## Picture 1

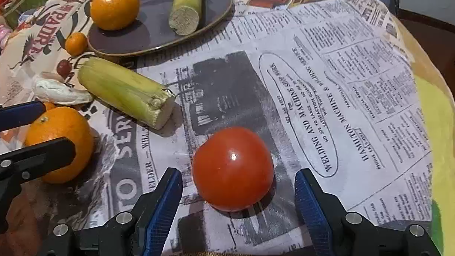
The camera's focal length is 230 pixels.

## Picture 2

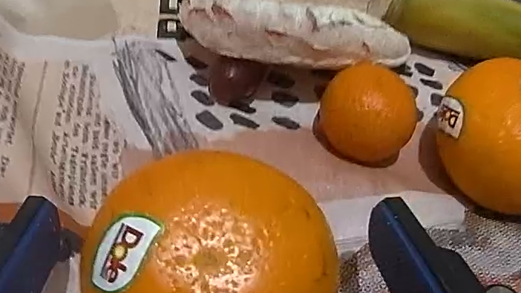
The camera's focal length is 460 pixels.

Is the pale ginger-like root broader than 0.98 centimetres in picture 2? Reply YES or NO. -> YES.
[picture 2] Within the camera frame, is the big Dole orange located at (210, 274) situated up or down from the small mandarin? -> Down.
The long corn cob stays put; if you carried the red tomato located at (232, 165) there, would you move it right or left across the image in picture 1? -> Left.
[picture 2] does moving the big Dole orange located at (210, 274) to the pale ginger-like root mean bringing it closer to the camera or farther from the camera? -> Farther.
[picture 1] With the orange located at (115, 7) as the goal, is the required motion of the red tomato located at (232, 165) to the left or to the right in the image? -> Left.
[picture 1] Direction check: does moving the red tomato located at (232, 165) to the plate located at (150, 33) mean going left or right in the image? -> Left.
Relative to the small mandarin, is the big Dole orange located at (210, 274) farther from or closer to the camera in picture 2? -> Closer.
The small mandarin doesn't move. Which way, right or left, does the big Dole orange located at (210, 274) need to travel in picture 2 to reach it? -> Right.
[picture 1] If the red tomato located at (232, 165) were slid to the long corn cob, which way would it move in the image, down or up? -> Up.
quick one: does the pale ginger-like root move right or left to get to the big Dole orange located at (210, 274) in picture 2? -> Left.
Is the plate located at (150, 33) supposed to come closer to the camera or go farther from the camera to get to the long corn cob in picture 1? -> Closer.
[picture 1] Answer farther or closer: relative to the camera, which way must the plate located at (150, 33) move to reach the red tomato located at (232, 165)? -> Closer.
